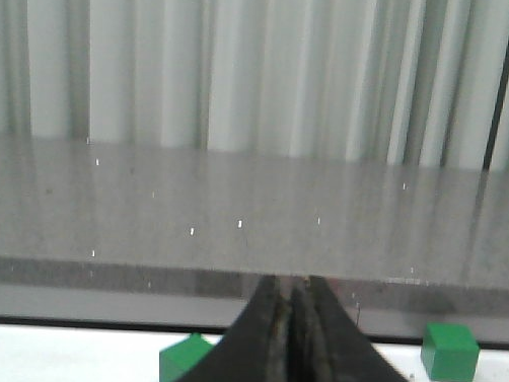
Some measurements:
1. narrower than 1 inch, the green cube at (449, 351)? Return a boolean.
False
